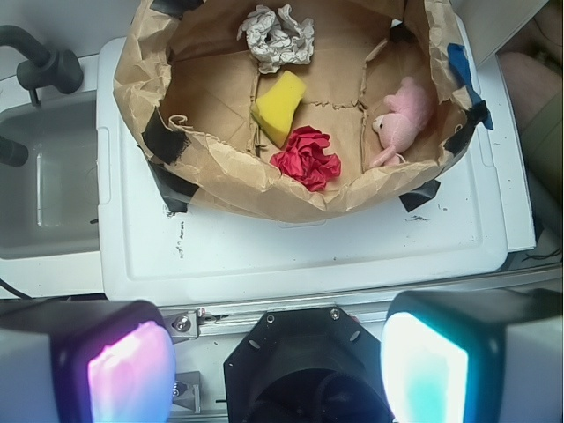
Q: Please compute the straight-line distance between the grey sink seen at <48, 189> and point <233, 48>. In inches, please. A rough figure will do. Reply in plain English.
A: Roughly 10 inches.
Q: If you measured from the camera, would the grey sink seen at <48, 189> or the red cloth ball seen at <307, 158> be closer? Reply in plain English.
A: It's the red cloth ball.
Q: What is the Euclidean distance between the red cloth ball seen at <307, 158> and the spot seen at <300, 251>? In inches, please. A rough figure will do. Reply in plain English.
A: It's about 4 inches.
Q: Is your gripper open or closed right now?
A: My gripper is open, with a wide gap between its two fingers.
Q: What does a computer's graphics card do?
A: It processes and produces the images that are shown on the screen.
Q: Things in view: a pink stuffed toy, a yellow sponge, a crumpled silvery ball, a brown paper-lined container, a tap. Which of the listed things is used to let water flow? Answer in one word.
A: Tap
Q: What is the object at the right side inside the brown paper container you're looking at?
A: A pink stuffed toy
